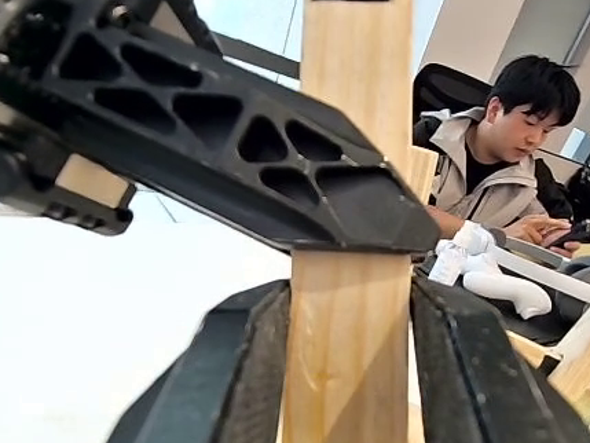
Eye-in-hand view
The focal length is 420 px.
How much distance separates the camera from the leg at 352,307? 9.2 cm
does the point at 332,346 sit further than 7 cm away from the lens yes
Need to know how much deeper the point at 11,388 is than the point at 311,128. 21.3 cm
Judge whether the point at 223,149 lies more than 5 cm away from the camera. yes
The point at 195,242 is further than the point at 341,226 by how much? 48.1 cm
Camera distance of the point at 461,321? 6.7 cm
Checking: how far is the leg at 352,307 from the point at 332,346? 1.0 cm
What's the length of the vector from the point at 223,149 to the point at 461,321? 5.3 cm
